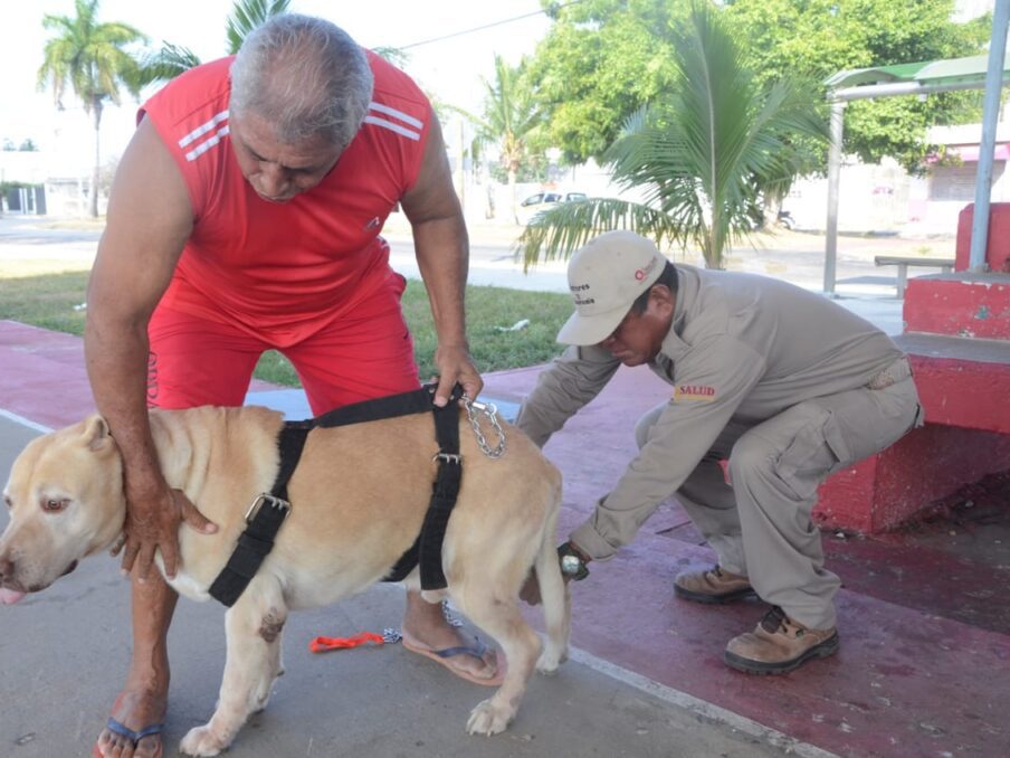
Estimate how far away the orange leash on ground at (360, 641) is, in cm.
334.0
